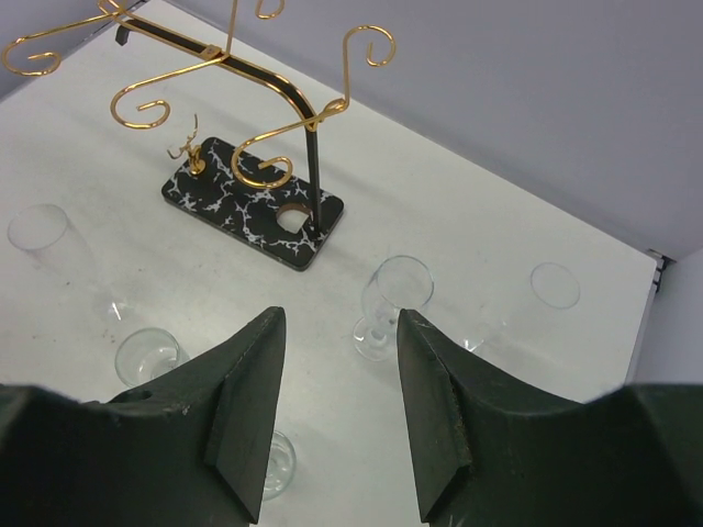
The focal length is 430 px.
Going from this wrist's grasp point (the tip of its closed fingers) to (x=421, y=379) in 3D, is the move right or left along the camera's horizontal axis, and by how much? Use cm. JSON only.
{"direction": "right", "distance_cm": 2.0}

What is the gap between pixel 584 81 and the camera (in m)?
0.589

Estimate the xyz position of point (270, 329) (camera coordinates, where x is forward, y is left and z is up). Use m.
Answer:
(0.119, 0.022, -0.019)

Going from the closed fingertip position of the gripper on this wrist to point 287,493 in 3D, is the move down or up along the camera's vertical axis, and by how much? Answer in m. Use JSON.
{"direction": "down", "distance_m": 0.263}

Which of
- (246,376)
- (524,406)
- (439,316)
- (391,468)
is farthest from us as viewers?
(439,316)

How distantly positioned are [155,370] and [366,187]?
0.434m

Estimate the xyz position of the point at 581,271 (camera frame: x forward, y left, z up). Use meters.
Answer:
(0.705, -0.381, -0.016)

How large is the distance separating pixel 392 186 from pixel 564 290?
1.178 ft

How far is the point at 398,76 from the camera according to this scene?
0.745m

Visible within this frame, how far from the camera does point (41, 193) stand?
666 mm

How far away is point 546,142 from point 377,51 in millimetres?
318

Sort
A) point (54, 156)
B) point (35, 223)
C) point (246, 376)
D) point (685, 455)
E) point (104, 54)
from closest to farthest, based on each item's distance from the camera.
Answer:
point (685, 455) → point (246, 376) → point (35, 223) → point (54, 156) → point (104, 54)

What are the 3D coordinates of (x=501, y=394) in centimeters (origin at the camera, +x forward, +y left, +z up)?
(7.4, -2.6, -2.3)

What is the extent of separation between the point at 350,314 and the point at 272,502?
0.260m

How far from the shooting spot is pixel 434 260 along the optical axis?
686 mm

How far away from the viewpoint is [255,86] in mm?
809

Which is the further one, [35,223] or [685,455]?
[35,223]

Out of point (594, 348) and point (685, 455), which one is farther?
point (594, 348)

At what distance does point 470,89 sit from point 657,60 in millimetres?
250

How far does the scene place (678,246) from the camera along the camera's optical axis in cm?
71.7

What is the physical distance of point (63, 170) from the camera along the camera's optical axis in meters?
0.687

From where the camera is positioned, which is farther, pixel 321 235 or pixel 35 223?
pixel 321 235

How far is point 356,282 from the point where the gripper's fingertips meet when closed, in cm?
50.6

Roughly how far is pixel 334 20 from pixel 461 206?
0.381m

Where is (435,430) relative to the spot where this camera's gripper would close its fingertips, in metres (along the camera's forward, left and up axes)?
(-0.062, -0.020, -0.016)

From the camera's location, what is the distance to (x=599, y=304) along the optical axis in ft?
2.236

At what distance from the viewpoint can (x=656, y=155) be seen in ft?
2.022
